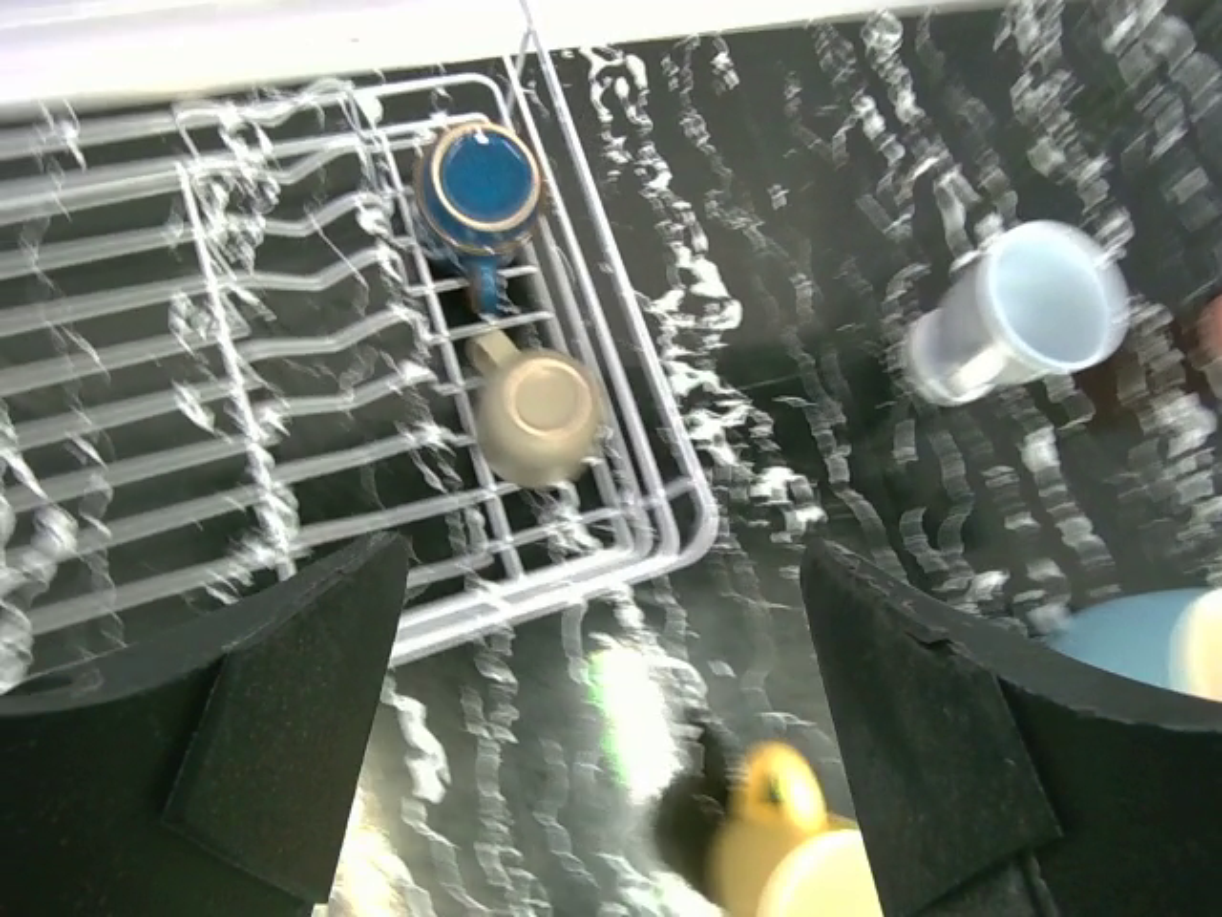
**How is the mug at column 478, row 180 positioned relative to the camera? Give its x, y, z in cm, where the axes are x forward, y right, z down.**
(34.8, -6.4, -13.4)

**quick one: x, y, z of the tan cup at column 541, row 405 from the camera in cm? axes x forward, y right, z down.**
(35.6, -3.5, -2.8)

